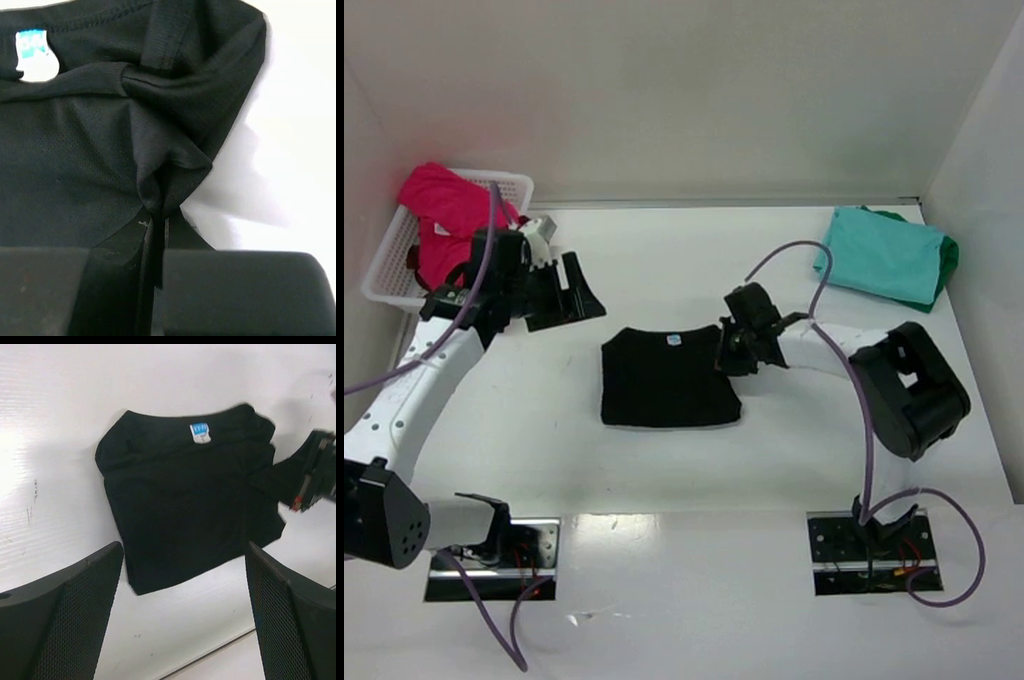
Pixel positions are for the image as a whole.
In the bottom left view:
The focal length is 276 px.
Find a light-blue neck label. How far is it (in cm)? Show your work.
Pixel: (199, 432)
Endpoints: (198, 423), (202, 443)
Apparent size = √((202 − 198)² + (443 − 423)²) = 20 px
Real size ≈ 2.7 cm
Depth = focal length × real size / apparent size = 276 × 2.7 / 20 = 37.3 cm
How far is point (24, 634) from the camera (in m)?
0.066
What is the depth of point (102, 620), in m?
0.122
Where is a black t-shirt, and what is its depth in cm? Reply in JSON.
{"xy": [186, 490], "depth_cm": 36.3}
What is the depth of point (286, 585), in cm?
8.9
